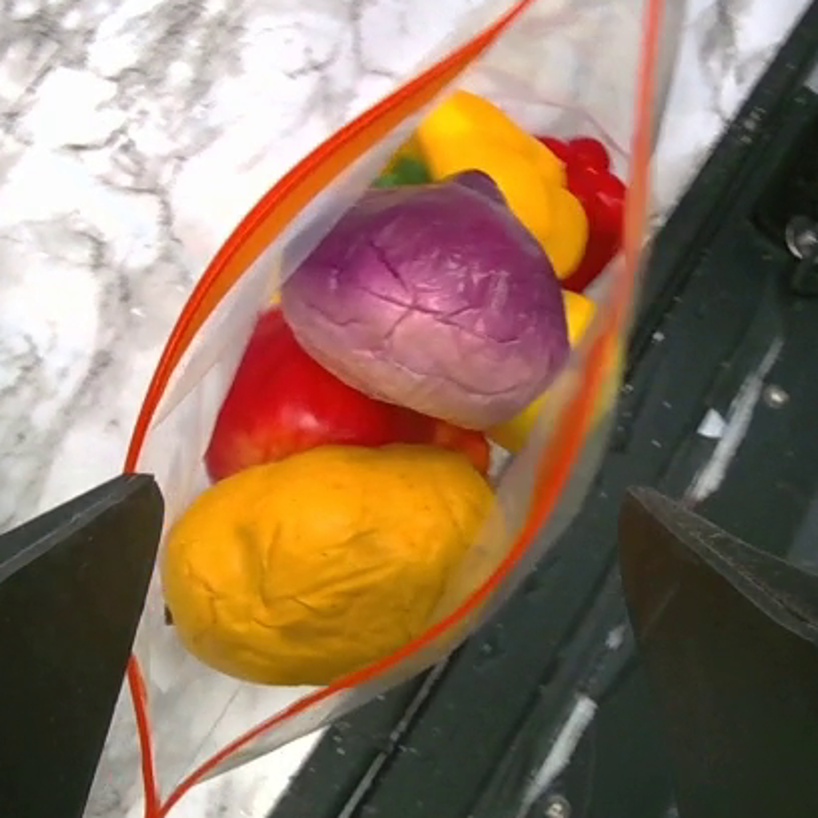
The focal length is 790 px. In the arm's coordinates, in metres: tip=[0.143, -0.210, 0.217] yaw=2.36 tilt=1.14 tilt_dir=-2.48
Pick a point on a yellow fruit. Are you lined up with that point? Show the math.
Yellow fruit: pixel (317, 558)
Going straight down, the gripper lands at: (350, 523)
Error right in the picture ≈ -0.008 m
Error up in the picture ≈ -0.008 m
Picture right, in the arm's axes = (cos(yaw), sin(yaw)) = (cos(2.36), sin(2.36)) = (-0.710, 0.704)
Picture up, in the arm's axes = (-sin(yaw), cos(yaw)) = (-0.704, -0.710)
Move = error right × picture right + error up × picture up = -0.008 × (-0.710, 0.704) + (-0.008) × (-0.704, -0.710) = (0.011, 0.000) m
New position = tip + move = (0.143, -0.210) + (0.011, 0.000) = (0.154, -0.210) m
Length of the move = √(0.011² + 0.000²) = 0.011 m
Lined up (within 0.02 m)? 0.011 < 0.02, so yes
